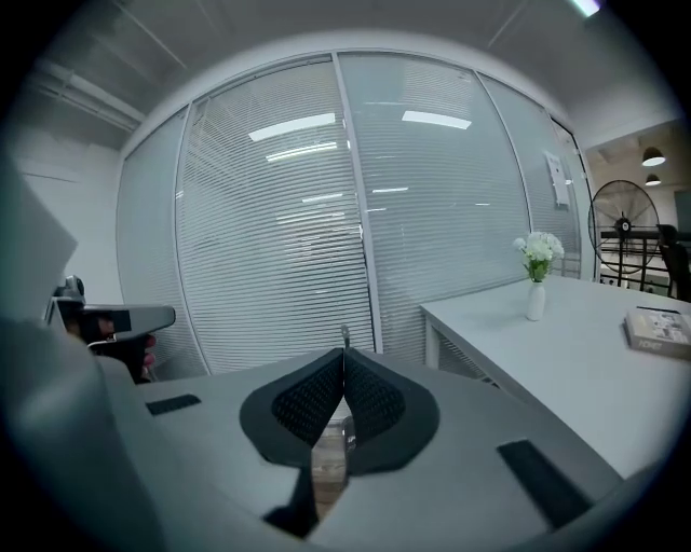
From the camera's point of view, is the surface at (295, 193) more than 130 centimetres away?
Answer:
no
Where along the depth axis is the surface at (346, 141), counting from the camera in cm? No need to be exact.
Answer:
56 centimetres
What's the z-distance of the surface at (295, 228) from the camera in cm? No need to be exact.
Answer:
60 centimetres
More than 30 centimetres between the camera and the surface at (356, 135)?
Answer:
yes
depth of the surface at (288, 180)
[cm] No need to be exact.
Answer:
58 centimetres
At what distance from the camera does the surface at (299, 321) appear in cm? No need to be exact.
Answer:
65 centimetres
